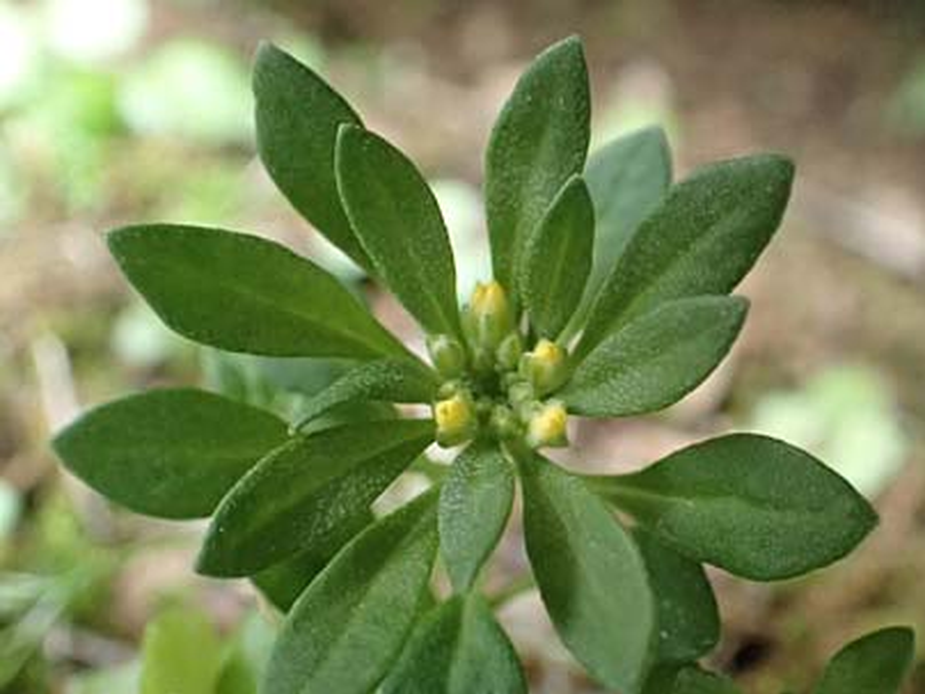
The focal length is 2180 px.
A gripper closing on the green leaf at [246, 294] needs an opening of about 0.005 m.
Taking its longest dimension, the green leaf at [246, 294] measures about 0.013 m.
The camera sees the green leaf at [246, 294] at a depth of 0.090 m.
